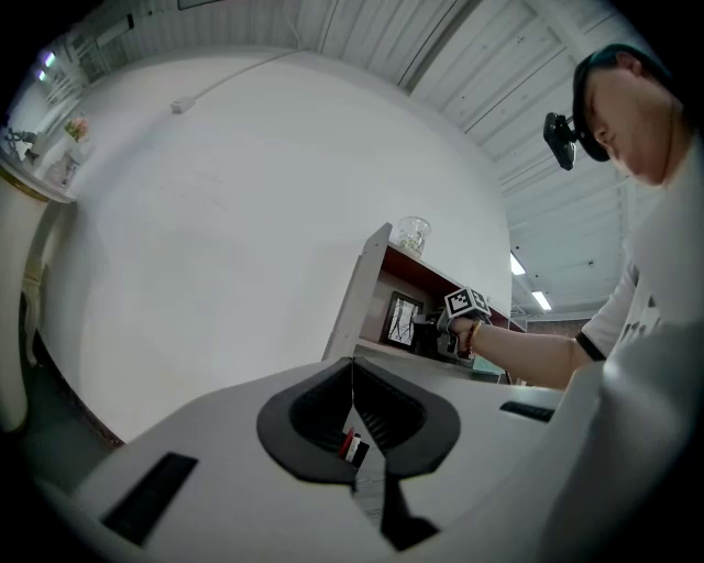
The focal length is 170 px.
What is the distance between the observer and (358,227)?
486 millimetres

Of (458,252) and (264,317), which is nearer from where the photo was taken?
(264,317)

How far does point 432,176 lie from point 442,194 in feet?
0.328

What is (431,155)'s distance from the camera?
713 mm

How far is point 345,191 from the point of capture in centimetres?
49.4

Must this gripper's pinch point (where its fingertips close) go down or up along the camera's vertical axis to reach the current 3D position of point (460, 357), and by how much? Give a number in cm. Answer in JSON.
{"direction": "down", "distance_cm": 12.8}

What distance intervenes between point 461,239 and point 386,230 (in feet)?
1.684

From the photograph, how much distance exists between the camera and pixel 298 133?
0.477 meters

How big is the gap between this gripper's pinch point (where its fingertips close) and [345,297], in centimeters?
31.8

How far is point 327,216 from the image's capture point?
1.507 feet

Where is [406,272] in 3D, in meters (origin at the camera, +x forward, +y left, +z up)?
(0.451, -0.155, 0.021)

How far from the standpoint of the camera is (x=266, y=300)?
37.3cm

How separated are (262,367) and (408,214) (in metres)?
0.653

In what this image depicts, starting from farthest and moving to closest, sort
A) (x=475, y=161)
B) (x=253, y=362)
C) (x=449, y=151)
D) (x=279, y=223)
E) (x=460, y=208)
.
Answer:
(x=475, y=161)
(x=449, y=151)
(x=460, y=208)
(x=279, y=223)
(x=253, y=362)

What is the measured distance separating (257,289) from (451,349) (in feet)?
1.575

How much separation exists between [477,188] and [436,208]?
568mm

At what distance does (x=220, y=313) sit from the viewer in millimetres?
331

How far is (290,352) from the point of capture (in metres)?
0.370

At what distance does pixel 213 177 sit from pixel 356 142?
1.743ft

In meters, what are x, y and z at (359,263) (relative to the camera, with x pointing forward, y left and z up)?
(0.446, -0.022, 0.044)

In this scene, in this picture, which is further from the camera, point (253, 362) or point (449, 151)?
point (449, 151)

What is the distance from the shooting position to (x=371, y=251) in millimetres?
399

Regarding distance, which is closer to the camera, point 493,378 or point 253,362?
point 253,362

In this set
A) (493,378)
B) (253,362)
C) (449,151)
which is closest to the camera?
(253,362)

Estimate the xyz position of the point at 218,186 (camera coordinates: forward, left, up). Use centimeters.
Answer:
(36.7, 38.3, 27.0)

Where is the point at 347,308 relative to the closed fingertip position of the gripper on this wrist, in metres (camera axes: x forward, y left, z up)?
(0.273, 0.017, -0.014)

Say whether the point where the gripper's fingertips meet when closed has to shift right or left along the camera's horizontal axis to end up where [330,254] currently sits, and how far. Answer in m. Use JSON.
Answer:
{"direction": "left", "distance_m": 0.064}
